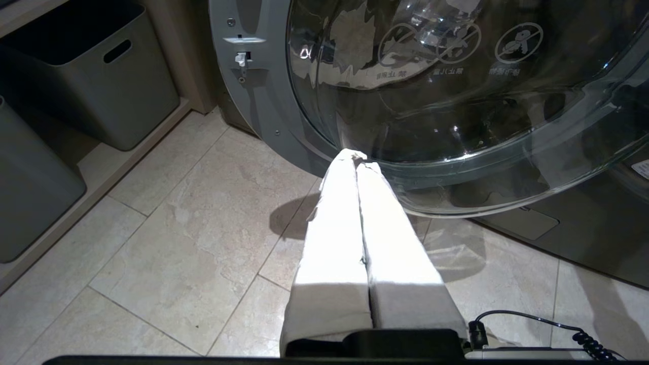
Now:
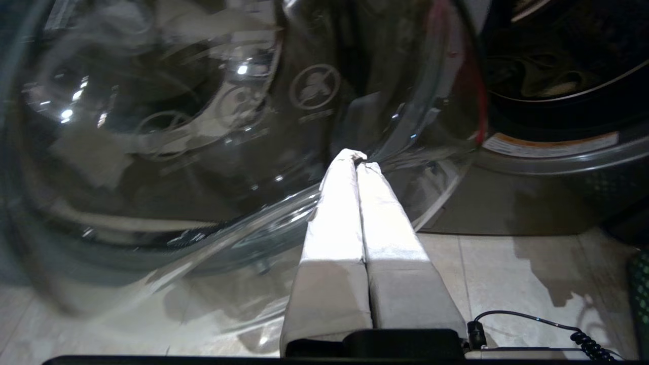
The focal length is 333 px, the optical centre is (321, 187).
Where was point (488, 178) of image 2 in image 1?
[623, 202]
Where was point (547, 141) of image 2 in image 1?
out of view
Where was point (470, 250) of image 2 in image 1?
[567, 277]
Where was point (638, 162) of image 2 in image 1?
out of view
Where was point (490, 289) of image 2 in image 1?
[580, 320]
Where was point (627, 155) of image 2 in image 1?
out of view
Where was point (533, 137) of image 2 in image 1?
out of view
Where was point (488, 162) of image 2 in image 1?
[630, 185]
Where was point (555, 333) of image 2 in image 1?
out of view
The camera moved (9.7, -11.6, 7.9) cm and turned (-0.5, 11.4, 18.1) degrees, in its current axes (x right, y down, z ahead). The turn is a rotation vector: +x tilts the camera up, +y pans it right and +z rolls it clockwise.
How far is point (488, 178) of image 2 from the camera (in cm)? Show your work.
Same point in image 1: (623, 202)
Lens distortion: small
Corrected for the turn = (623, 202) rotated by (0.5, -11.4, -18.1) degrees = (512, 125)
Parallax in y = 125 - 178 = -53 px
Pixels from centre = 125 - 187 = -62 px
Depth = (focal length · move down - pixels from centre · move ahead) / parallax = (333 · (-11.6) - (-62) · 7.9) / (-53) = (-3862.8 - (-489.8)) / (-53) = -3373 / (-53) = 63.6 cm
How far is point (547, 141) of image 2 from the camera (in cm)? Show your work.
Same point in image 1: out of view, so can't triangulate
Depth ≈ 58.5 cm
